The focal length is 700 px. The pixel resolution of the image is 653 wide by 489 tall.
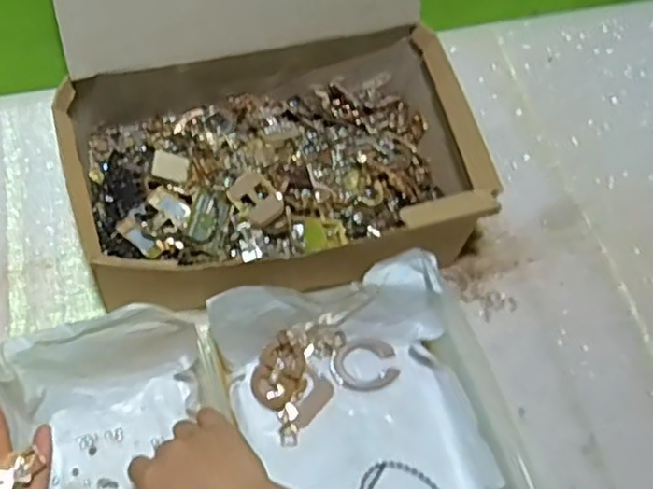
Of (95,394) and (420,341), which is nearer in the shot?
(95,394)

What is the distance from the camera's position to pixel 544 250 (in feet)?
2.20

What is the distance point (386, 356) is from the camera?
1.985 ft

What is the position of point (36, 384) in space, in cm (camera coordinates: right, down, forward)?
(-22.2, 10.9, 50.9)

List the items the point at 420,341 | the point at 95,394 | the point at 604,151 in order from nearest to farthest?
the point at 95,394
the point at 420,341
the point at 604,151

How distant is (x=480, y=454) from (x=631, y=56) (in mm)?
448

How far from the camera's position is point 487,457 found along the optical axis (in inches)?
22.42

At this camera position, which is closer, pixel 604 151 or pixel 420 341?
pixel 420 341

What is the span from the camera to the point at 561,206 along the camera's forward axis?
27.22 inches

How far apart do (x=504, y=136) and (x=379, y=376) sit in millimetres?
268

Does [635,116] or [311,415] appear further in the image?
[635,116]

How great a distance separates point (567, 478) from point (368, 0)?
0.41m

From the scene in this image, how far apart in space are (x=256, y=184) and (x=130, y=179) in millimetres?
117

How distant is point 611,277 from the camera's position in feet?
2.18

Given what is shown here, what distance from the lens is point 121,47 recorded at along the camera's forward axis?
56.9cm

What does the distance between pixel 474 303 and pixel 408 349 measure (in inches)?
2.99

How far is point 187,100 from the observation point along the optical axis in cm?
65.2

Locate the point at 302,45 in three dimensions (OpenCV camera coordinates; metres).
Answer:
(-0.024, -0.180, 0.624)

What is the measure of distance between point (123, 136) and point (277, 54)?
167mm

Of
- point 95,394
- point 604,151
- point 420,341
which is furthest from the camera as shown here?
point 604,151

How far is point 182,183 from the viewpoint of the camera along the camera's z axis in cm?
58.7

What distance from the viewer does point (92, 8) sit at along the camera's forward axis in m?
0.54

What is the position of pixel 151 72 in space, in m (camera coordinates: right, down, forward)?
(-0.158, -0.156, 0.603)
